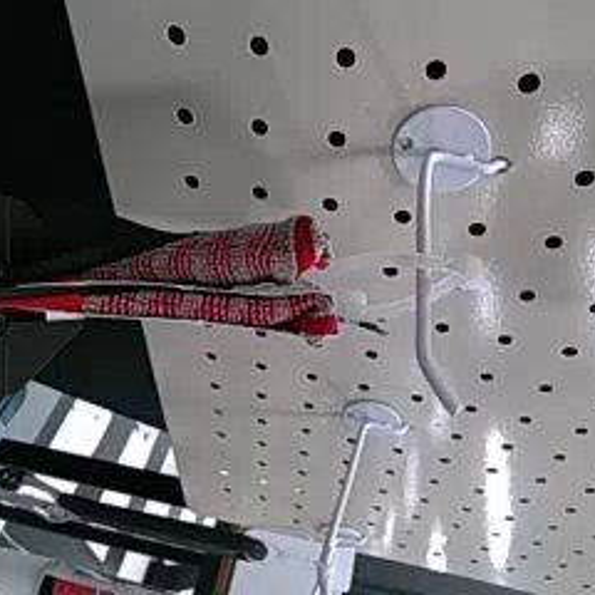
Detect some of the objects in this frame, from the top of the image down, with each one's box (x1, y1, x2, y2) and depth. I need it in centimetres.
white metal hook: [394, 107, 513, 416]; 18.1 cm
white metal hook: [315, 399, 409, 595]; 30.6 cm

